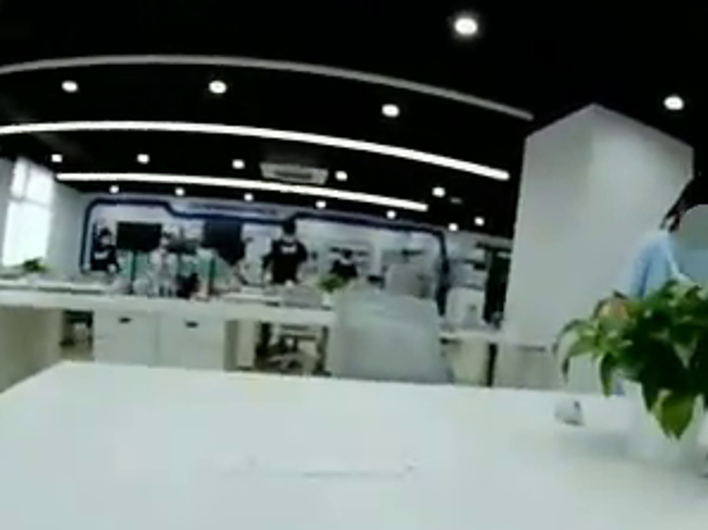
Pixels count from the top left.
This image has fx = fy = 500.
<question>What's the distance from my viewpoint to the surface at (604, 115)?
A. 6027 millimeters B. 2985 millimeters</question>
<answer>B.</answer>
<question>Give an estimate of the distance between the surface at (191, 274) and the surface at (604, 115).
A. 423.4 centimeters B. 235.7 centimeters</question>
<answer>A.</answer>
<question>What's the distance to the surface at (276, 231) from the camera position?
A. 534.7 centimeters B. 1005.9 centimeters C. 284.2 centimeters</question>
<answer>A.</answer>
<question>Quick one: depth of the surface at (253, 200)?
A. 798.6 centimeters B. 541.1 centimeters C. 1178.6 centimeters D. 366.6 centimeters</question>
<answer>B.</answer>
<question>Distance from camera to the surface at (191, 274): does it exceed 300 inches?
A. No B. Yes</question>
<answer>A.</answer>
